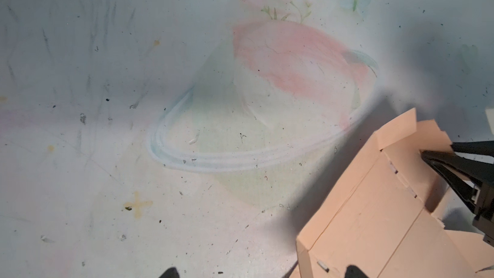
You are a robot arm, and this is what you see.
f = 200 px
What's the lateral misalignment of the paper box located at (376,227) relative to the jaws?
Roughly 15.0 cm to the right.
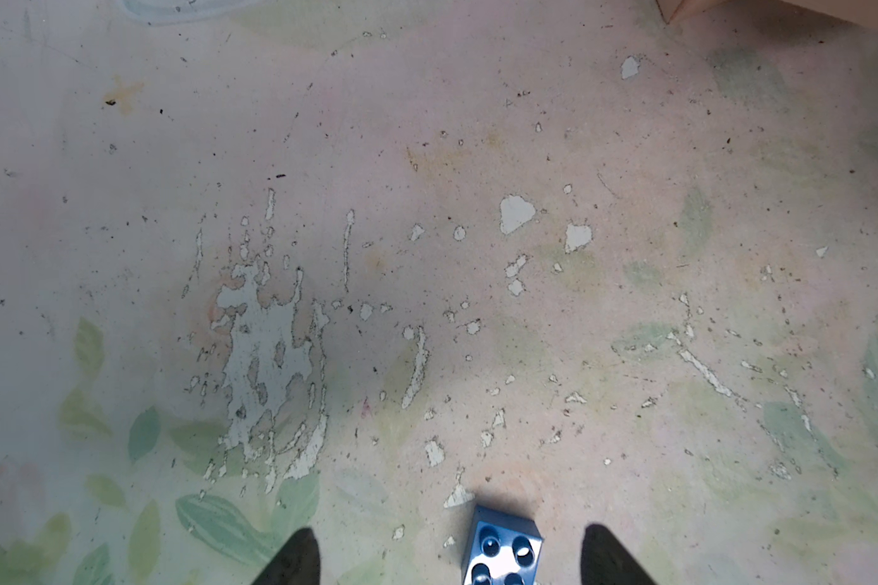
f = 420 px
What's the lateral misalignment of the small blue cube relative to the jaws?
Roughly 2.8 cm to the right.
